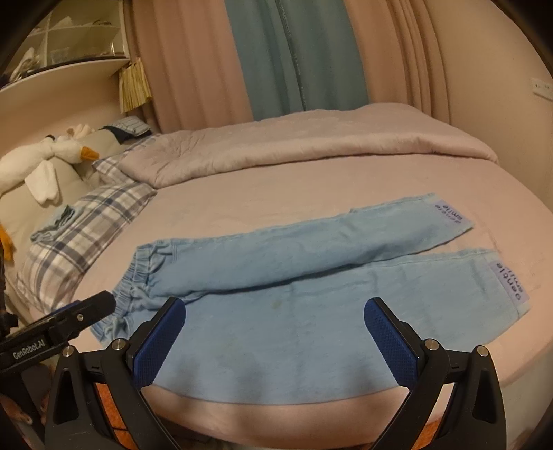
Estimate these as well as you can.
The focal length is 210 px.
Which is farther out, pixel (218, 182) or pixel (232, 130)?
A. pixel (232, 130) B. pixel (218, 182)
A.

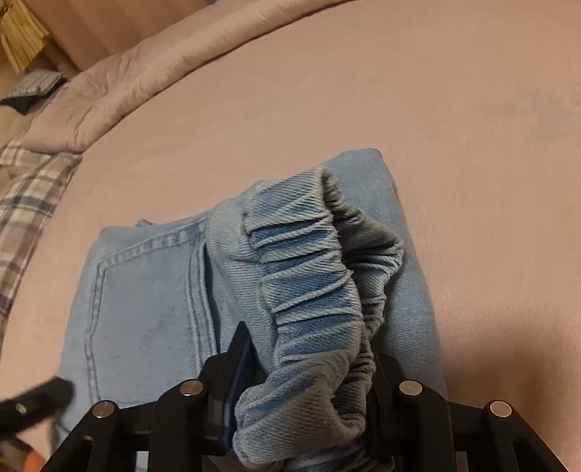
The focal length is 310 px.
Which is farther out, pixel (520, 305) or pixel (237, 42)?
A. pixel (520, 305) B. pixel (237, 42)
B.

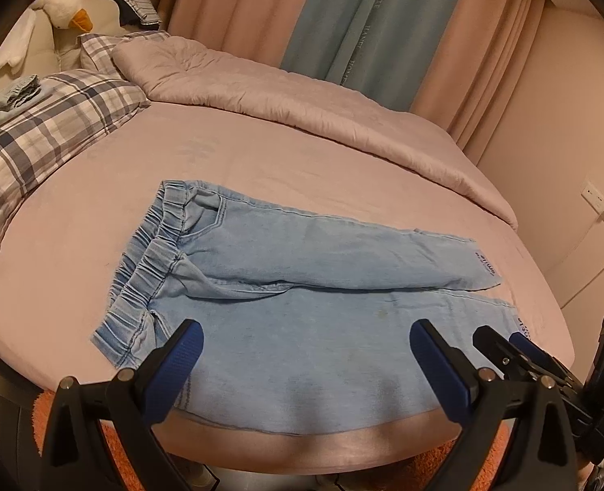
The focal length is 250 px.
Which is farther out, pixel (269, 438) or pixel (180, 127)?
A. pixel (269, 438) B. pixel (180, 127)
B.

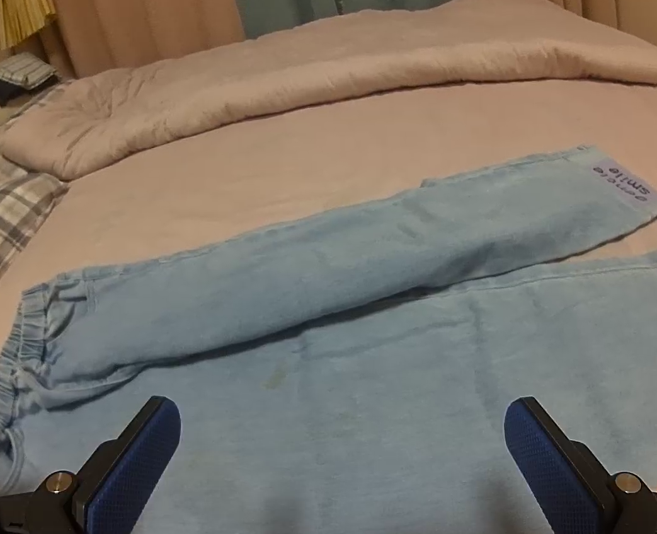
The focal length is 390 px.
Which is farther out, pixel (557, 336) or pixel (43, 100)?
A. pixel (43, 100) B. pixel (557, 336)
A.

